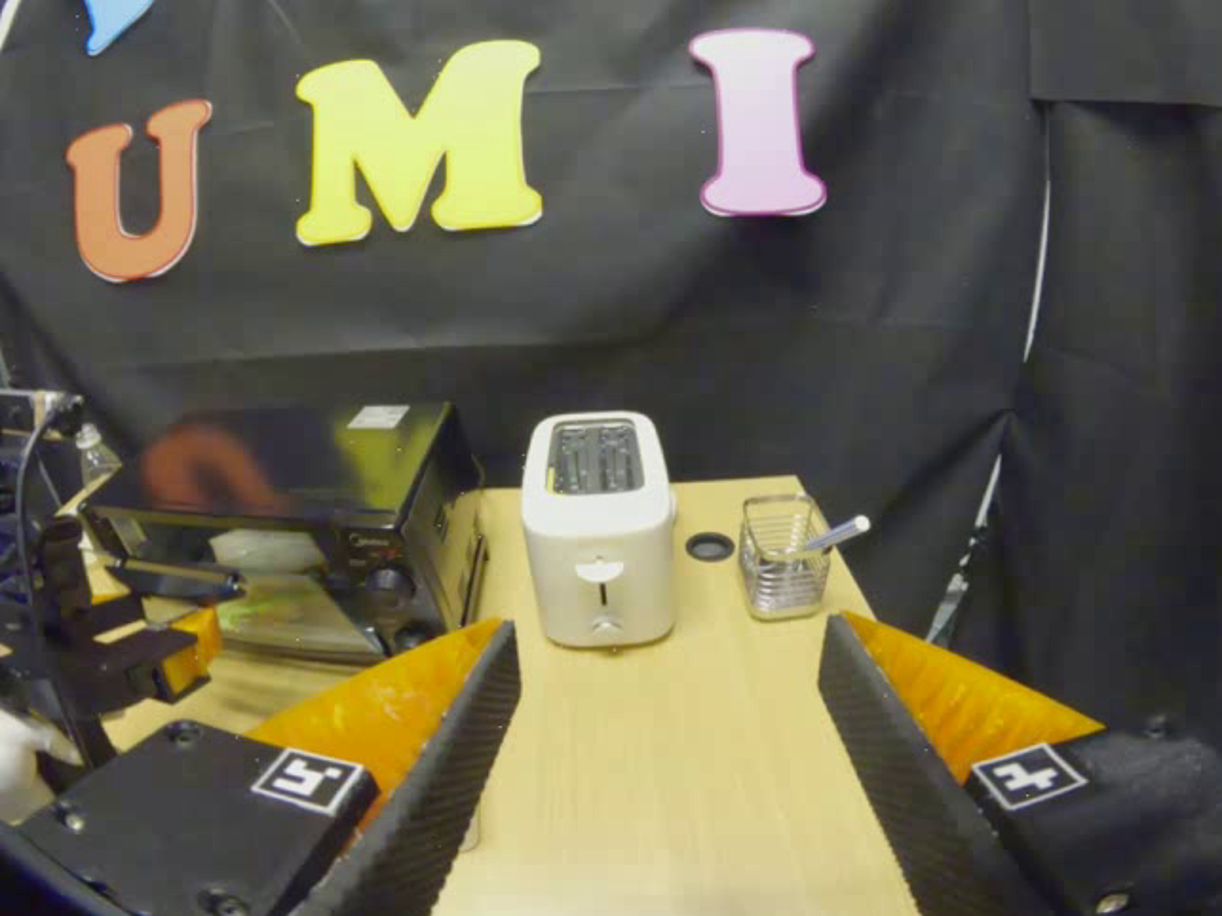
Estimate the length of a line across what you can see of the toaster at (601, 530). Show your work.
Physical size ≈ 11.0 cm
Edge pixels: (523, 530), (671, 530)
Apparent size = 671 − 523 = 148 px
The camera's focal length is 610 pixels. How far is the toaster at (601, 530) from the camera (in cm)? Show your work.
Distance = focal length × physical size ÷ apparent size = 610 × 11.0 ÷ 148 = 45.3 cm
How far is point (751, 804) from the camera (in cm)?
32.2
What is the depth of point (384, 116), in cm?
68.8
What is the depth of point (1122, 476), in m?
0.64
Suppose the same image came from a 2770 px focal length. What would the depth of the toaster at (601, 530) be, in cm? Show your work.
Distance = focal length × physical size ÷ apparent size = 2770 × 11.0 ÷ 148 = 205.9 cm
